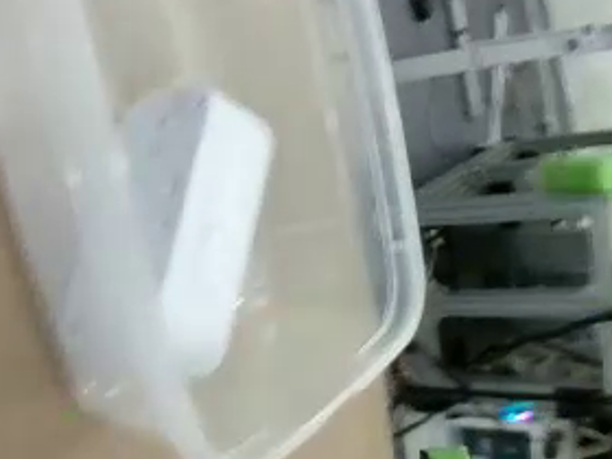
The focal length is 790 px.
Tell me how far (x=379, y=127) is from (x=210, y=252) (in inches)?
5.27

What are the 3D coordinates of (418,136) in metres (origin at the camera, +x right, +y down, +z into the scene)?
(0.390, -0.318, 2.709)

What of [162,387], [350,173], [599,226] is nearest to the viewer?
[162,387]

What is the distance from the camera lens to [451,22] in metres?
2.984

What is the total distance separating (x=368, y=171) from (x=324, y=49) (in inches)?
2.85

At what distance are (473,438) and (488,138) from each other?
4.228ft

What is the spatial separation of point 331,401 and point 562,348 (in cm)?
206.5

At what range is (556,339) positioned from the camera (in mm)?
2284

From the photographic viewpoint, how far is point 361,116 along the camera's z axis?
1.439 ft

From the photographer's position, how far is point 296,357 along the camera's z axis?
16.74 inches

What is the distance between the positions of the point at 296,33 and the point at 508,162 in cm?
246.8

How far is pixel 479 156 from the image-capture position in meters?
2.934

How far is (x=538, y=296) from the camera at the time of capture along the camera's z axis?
217.6 centimetres

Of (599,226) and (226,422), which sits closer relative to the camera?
(226,422)

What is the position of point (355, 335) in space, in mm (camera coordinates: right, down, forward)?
(28, 59, 444)

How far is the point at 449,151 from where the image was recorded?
9.548 ft

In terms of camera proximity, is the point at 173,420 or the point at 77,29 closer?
the point at 77,29

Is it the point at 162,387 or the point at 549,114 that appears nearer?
the point at 162,387

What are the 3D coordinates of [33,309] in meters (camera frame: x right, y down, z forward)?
(-0.129, 0.038, 0.361)

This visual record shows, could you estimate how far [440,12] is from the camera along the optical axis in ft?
9.619

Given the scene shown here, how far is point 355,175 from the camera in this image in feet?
1.477

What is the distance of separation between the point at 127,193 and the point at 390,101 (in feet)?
0.669

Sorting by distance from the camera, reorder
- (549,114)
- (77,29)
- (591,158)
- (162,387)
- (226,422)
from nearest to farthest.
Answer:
(591,158)
(77,29)
(162,387)
(226,422)
(549,114)
